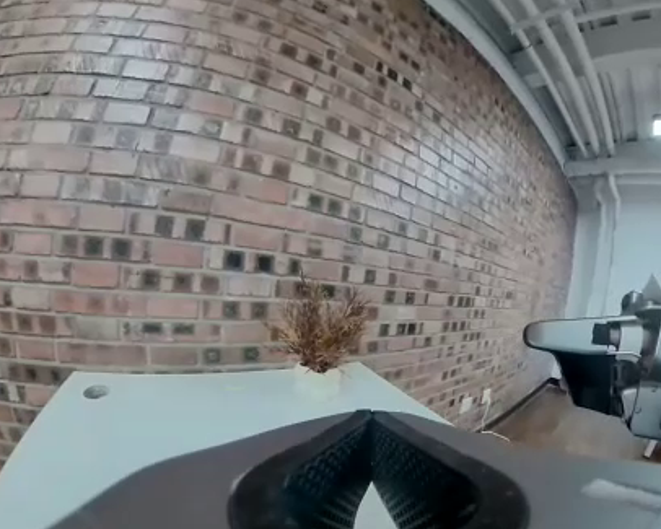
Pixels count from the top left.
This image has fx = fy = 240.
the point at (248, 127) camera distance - 0.58 metres.
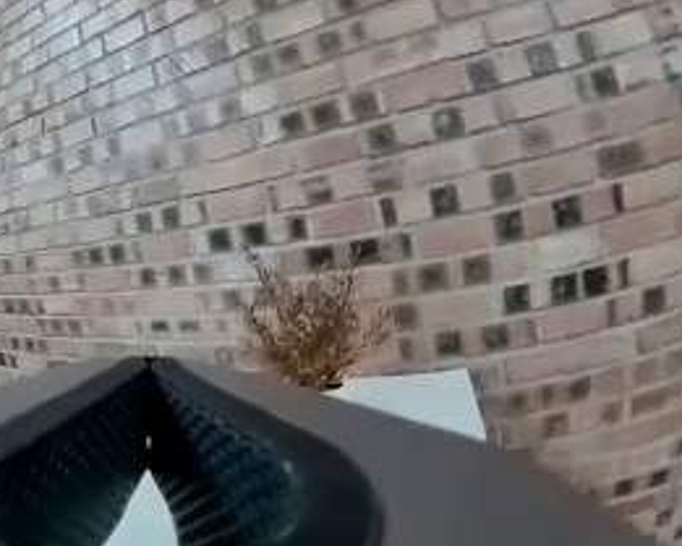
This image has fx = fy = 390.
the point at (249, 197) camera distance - 0.72 metres.
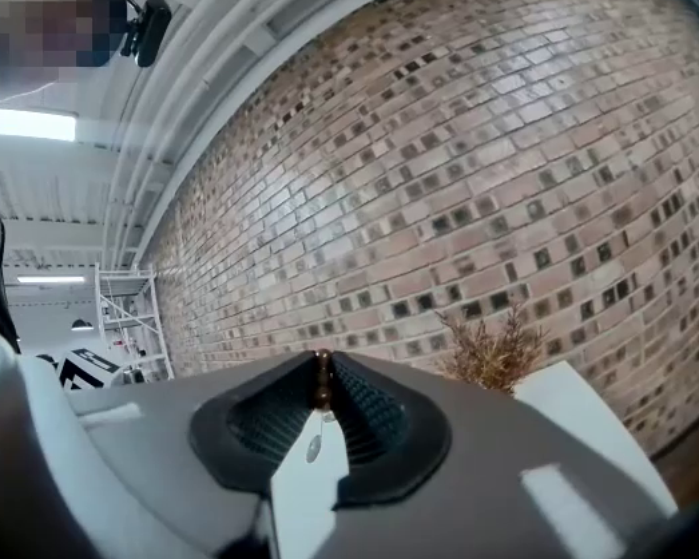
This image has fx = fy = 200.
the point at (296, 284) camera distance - 0.75 metres.
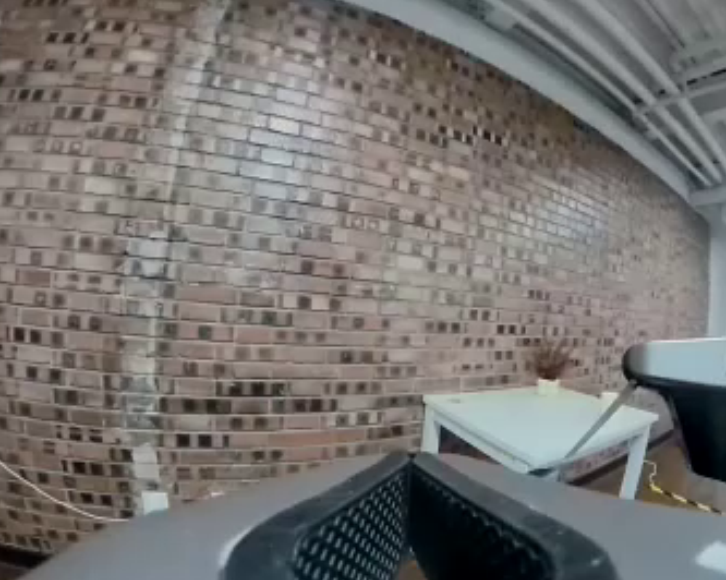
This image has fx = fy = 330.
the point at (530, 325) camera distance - 1.49 metres.
